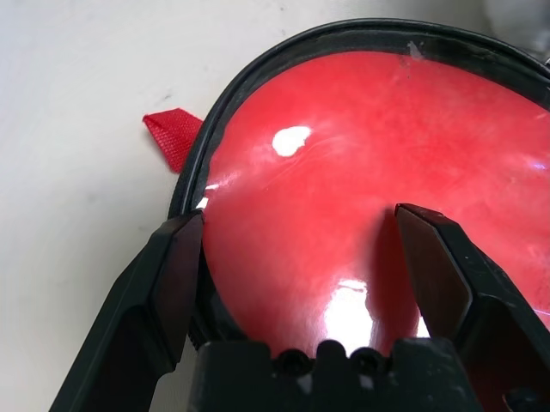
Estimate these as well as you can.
Q: How far does the camera sit from pixel column 528, row 127? Measure in cm. Digits only.
A: 14.3
Q: What's the camera's distance to pixel column 381, row 122? Measure in cm. Digits only.
A: 14.3
Q: Checking: how far is pixel column 441, row 311 from my camera right now? Measure in cm. Digits only.
A: 8.7
Q: I'd like to know the distance between pixel column 336, row 234 and pixel column 528, row 127. Measure in cm. Digits only.
A: 9.7
Q: How much more distant than pixel column 336, row 234 is pixel column 161, row 139? Measure in cm. Digits only.
A: 2.1
Q: depth of pixel column 290, row 147
Measure in cm. Digits only.
A: 13.7
